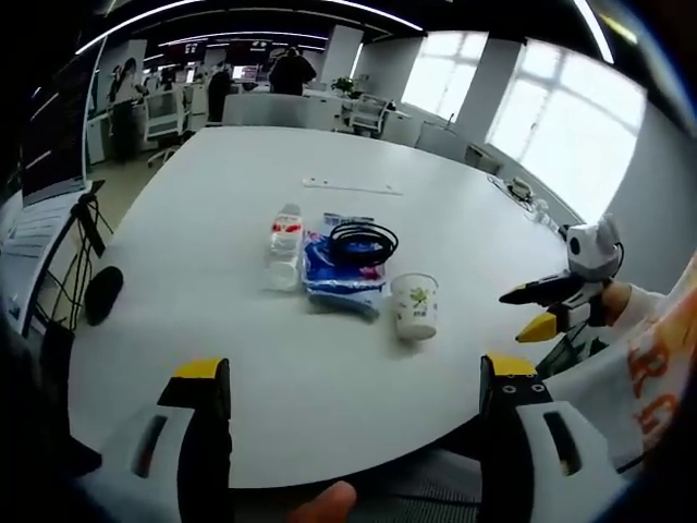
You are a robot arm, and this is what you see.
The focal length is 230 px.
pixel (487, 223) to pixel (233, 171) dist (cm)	81.9
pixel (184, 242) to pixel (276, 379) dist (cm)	28.1
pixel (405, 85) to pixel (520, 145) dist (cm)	289.4
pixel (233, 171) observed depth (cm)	52.1
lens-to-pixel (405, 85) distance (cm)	358.1
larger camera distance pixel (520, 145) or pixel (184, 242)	pixel (520, 145)
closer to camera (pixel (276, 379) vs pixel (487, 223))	pixel (276, 379)
